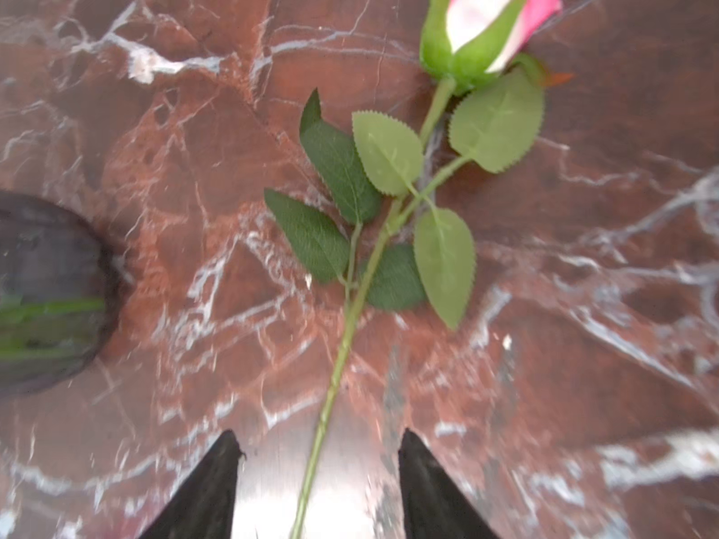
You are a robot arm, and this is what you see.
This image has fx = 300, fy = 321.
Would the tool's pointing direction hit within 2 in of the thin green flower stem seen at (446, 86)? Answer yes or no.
No

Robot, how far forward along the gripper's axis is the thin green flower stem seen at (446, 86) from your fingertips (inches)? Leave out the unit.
3.8

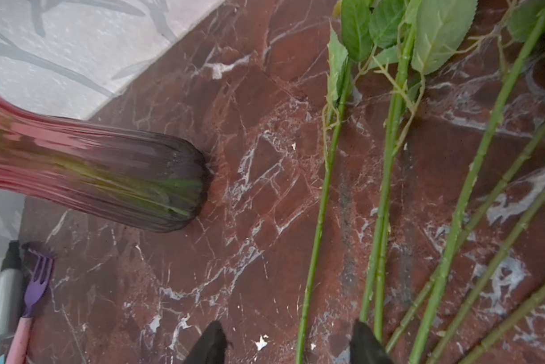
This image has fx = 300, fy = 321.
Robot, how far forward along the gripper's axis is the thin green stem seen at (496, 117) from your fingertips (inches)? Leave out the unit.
4.0

